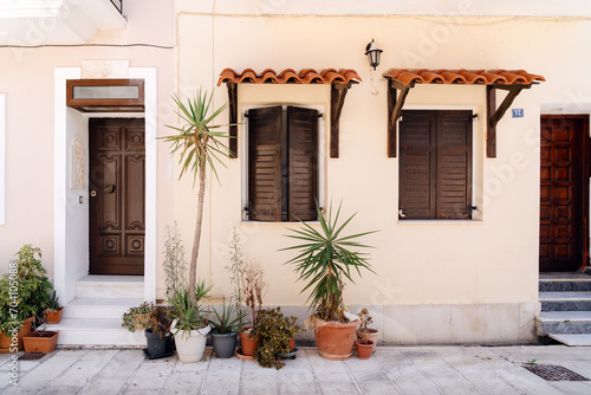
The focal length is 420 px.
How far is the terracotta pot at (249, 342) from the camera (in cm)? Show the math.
Edges: (248, 327), (251, 356)
Physical size ~ 34.0 cm
Size in pixels = sqrt((251 - 248)**2 + (356 - 327)**2) = 29 px
Depth = focal length * physical size / size in pixels = 420 * 34.0 / 29 = 492.4 cm
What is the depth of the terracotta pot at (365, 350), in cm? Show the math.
Edges: (364, 339), (364, 359)
Physical size ~ 23.1 cm
Size in pixels = 359 - 339 = 20 px
Depth = focal length * physical size / size in pixels = 420 * 23.1 / 20 = 485.1 cm
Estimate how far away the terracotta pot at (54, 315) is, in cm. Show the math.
Edges: (44, 313), (62, 313)
Physical size ~ 22.6 cm
Size in pixels = 62 - 44 = 18 px
Depth = focal length * physical size / size in pixels = 420 * 22.6 / 18 = 527.3 cm
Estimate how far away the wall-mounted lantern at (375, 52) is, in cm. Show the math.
Edges: (372, 38), (375, 70)
Physical size ~ 40.3 cm
Size in pixels = sqrt((375 - 372)**2 + (70 - 38)**2) = 32 px
Depth = focal length * physical size / size in pixels = 420 * 40.3 / 32 = 528.9 cm
